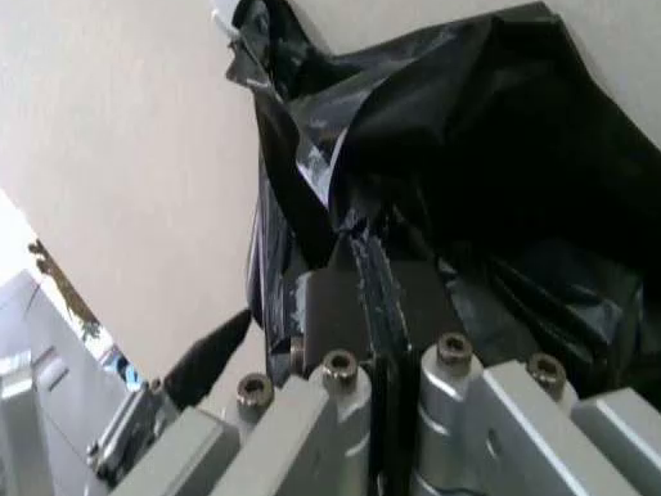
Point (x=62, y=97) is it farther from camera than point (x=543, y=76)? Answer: yes
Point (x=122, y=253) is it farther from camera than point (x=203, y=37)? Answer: yes
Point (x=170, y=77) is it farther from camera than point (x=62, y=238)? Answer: no
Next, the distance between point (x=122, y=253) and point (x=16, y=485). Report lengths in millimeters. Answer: The real-world distance between point (x=122, y=253) and point (x=16, y=485) is approximately 455 millimeters.
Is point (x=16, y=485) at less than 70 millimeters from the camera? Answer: no
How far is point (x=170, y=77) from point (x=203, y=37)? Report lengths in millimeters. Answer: The vector from point (x=170, y=77) to point (x=203, y=37) has a length of 56 millimeters.
